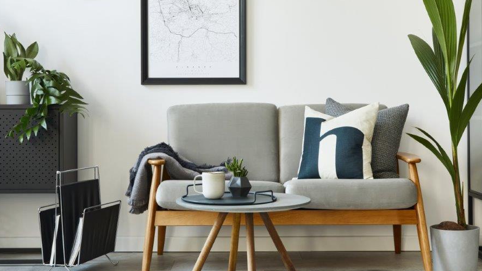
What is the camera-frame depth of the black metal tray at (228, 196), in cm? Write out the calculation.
Opposite edges: (184, 194), (275, 200)
Actual span parallel to the image plane ≈ 37.5 cm
Span in the image = √((275 - 184)² + (200 - 194)²) = 91 px
Focal length ≈ 560 px
Depth = focal length × actual span / span in the image = 560 × 37.5 / 91 = 230.8 cm
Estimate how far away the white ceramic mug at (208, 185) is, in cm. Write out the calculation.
Opposite edges: (193, 185), (225, 185)
Actual span parallel to the image plane ≈ 13.3 cm
Span in the image = 225 - 193 = 32 px
Depth = focal length × actual span / span in the image = 560 × 13.3 / 32 = 232.8 cm
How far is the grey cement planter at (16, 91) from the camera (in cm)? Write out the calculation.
Opposite edges: (17, 80), (17, 104)
Actual span parallel to the image plane ≈ 14.0 cm
Span in the image = 104 - 80 = 24 px
Depth = focal length × actual span / span in the image = 560 × 14.0 / 24 = 326.7 cm
